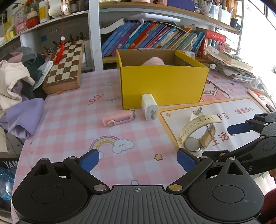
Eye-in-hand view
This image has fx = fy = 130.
| the yellow box @ (163, 86)/the watch @ (192, 144) closer to camera | the watch |
| farther from lens, pixel (248, 123) or the larger white charger @ (149, 107) | the larger white charger @ (149, 107) |
| the pink utility knife @ (119, 118) camera distance | 28.8 centimeters |
| pixel (77, 129) / the pink utility knife @ (119, 118) distance | 10.4 centimeters |
| farther from lens, the chessboard case @ (65, 67) or pixel (164, 21) | pixel (164, 21) |
| range to pixel (77, 129) | 28.3 centimeters |
| measured distance the watch @ (192, 144) to the chessboard case @ (65, 67) | 49.5 centimeters |
| distance from camera to pixel (174, 29) | 57.0 centimeters |
